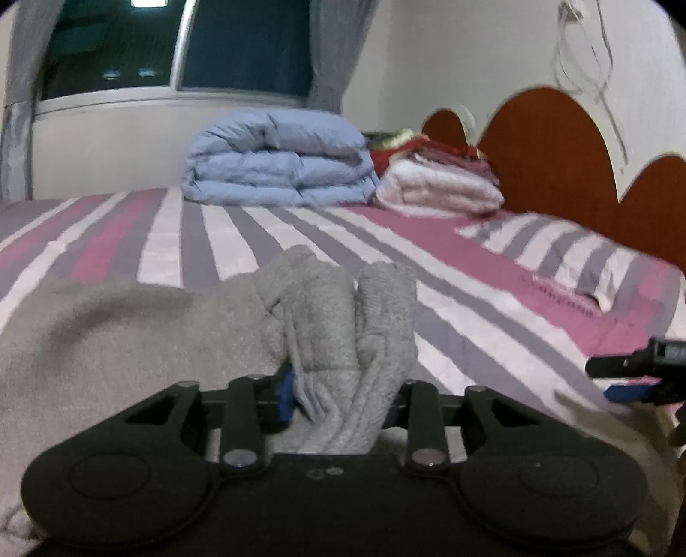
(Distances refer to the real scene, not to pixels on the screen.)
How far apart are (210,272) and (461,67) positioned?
1.51 metres

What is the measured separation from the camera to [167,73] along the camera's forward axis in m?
1.15

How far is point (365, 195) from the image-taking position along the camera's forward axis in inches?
35.14

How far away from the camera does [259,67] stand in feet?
4.51

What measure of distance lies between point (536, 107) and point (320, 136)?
0.82m

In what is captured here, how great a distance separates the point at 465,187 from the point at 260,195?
657 millimetres

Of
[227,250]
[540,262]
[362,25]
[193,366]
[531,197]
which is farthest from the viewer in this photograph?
[362,25]

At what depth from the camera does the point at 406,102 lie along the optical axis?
5.038 feet

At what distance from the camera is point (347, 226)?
628 millimetres

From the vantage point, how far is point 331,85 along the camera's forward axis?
146.4 centimetres

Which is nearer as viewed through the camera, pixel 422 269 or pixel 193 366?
pixel 193 366

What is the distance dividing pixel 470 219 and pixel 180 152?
1.35 m

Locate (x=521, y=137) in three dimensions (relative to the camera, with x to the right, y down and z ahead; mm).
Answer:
(683, -576, 930)

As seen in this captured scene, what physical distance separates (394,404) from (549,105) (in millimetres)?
1218

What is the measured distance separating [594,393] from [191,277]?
435 millimetres

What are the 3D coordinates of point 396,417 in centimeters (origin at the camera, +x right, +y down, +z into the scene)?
(2.2, 4.6, 11.1)

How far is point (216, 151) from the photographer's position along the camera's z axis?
68.0 centimetres

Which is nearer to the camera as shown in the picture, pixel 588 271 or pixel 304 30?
pixel 588 271

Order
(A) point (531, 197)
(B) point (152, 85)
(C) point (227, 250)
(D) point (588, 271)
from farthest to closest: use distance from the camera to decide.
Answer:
(B) point (152, 85) → (A) point (531, 197) → (D) point (588, 271) → (C) point (227, 250)

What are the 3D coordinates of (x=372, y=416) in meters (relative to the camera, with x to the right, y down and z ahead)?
(0.013, 0.044, 0.107)

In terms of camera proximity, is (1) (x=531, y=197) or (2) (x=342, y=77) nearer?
(1) (x=531, y=197)

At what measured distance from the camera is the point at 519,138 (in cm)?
93.7

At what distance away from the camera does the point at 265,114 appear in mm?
688
